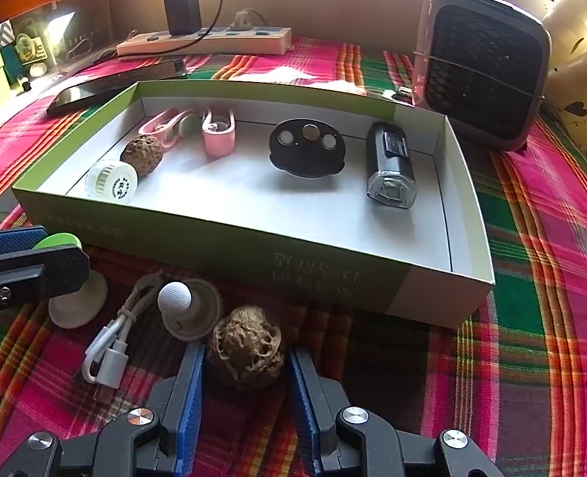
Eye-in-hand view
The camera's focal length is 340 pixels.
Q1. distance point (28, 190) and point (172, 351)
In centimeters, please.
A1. Somewhere around 11.5 cm.

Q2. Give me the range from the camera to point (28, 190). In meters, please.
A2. Roughly 0.135 m from the viewpoint.

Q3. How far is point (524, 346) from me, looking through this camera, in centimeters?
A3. Approximately 13.4 cm.

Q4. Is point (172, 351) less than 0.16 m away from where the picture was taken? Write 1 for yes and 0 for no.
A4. 1

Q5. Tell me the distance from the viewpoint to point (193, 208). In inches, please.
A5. Roughly 7.1 in from the viewpoint.

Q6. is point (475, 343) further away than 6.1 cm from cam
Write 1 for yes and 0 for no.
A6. 1

